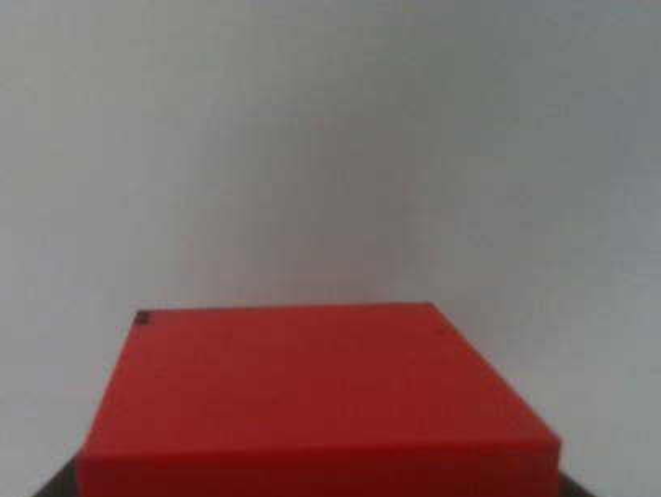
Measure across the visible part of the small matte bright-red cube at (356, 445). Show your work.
Actual size ~ 5.3 cm
Edge pixels: (85, 445), (559, 445)
Apparent size = 559 - 85 = 474 px
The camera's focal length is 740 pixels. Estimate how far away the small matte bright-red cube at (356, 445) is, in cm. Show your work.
Depth = focal length * actual size / apparent size = 740 * 5.3 / 474 = 8.3 cm
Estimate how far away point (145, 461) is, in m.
0.08
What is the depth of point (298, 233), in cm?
15.2
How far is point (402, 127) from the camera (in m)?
0.15
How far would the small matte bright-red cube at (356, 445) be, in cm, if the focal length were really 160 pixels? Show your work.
Depth = focal length * actual size / apparent size = 160 * 5.3 / 474 = 1.8 cm
